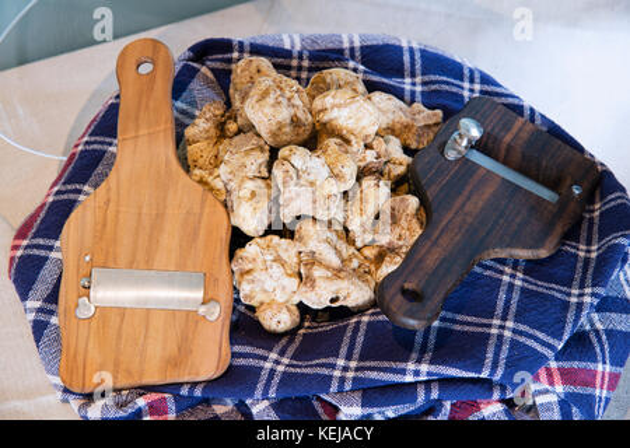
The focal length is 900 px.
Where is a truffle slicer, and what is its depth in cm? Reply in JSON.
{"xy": [146, 252], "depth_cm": 65.3}
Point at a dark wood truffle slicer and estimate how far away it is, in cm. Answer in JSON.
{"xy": [483, 203], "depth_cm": 67.8}
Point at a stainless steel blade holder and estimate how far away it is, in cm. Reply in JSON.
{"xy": [144, 291], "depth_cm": 64.2}
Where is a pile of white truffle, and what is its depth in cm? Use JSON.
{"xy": [311, 186], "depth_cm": 64.9}
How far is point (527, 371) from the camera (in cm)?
65.0
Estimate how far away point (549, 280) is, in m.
0.689
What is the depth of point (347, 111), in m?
0.666
